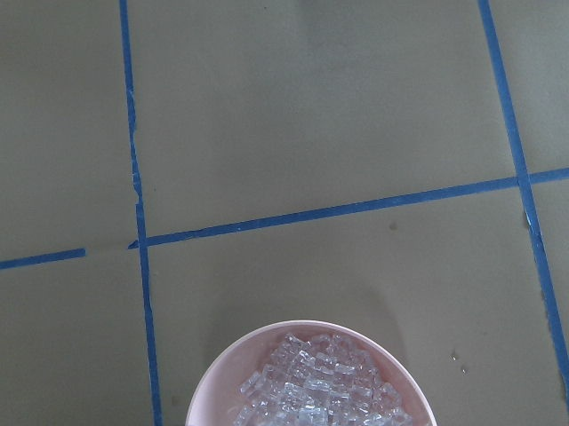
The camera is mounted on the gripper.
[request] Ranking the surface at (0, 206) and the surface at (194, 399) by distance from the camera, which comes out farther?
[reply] The surface at (0, 206).
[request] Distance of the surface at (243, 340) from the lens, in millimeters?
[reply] 334 millimetres.
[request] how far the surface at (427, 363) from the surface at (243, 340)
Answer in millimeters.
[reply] 189 millimetres.
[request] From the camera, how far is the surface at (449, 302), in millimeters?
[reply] 403 millimetres.
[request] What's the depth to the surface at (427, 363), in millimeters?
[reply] 400 millimetres.
